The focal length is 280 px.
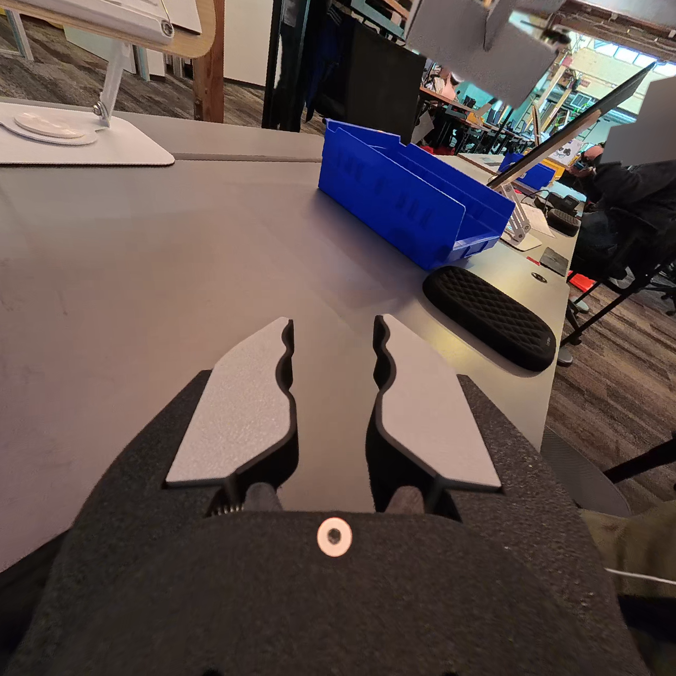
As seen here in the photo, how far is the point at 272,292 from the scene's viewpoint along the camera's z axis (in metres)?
0.286

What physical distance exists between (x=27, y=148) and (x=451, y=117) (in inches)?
203.47

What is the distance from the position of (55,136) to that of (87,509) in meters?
0.479

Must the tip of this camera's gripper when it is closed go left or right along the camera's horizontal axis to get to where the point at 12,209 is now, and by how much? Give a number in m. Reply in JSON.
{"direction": "left", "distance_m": 0.284}

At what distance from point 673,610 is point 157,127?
79.2 cm

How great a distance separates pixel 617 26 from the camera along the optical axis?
427.0 cm

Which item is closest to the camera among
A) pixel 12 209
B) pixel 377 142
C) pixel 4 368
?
pixel 4 368

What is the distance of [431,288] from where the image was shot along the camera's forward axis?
374 millimetres

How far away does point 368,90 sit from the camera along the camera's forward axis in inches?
48.94

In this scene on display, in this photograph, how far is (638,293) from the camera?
3355mm

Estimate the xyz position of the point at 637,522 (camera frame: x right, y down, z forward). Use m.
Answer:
(0.259, 0.160, 0.245)

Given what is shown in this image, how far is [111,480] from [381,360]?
0.266 feet

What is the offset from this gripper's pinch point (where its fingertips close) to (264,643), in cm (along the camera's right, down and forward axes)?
(-0.9, 5.0, -10.5)

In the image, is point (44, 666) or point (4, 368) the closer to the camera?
point (44, 666)

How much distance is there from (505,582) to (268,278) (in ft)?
0.954

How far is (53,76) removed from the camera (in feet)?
7.670

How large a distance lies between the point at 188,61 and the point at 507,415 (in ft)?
18.045

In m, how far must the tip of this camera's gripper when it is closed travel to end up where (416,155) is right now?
0.578

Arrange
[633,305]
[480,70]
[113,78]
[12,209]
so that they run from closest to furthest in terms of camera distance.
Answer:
[12,209], [480,70], [113,78], [633,305]

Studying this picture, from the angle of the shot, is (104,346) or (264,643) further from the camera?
(104,346)

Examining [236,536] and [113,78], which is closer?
[236,536]

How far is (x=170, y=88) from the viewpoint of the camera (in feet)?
10.313

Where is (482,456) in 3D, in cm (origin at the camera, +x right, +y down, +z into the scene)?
(3.4, 2.8, 6.7)

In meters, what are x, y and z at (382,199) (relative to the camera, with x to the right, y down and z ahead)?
(0.067, -0.212, 0.433)

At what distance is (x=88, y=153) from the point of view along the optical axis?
34.1 centimetres

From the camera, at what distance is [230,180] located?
42.7 centimetres

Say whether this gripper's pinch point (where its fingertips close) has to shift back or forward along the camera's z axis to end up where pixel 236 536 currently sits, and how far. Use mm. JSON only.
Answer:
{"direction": "back", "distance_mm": 95}
